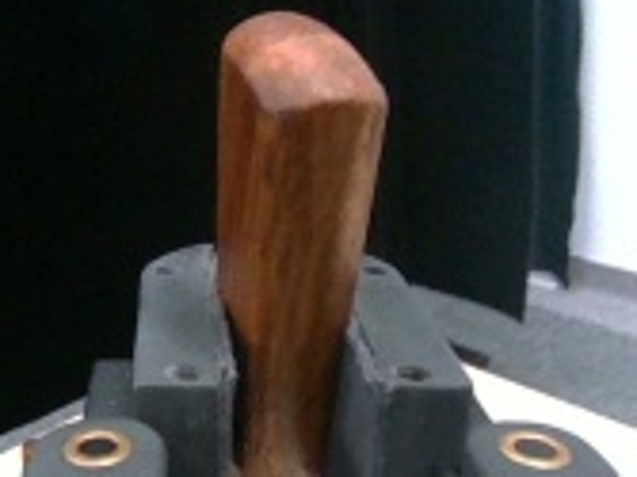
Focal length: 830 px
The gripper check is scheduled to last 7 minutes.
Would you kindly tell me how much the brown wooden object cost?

Sorry, the photo can't show that.

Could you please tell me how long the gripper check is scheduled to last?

7 minutes.

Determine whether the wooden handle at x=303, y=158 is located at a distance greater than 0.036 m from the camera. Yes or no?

Yes.

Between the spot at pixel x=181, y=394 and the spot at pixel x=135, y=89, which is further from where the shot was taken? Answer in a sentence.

The spot at pixel x=135, y=89 is more distant.

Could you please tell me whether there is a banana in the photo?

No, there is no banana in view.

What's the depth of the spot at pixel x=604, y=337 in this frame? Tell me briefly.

Estimated at 1.87 m.

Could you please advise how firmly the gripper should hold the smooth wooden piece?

Firmly, but without denting it.

